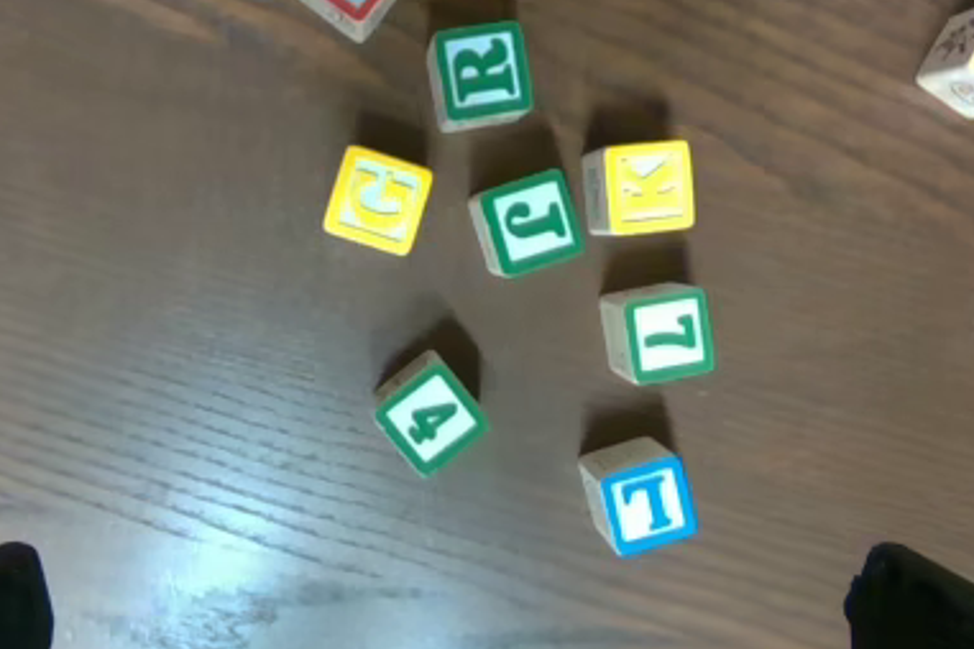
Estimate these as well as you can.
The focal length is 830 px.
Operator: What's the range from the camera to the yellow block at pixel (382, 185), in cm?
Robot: It's 27.6 centimetres away.
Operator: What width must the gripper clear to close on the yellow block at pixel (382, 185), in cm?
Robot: Looks like 3.0 centimetres.
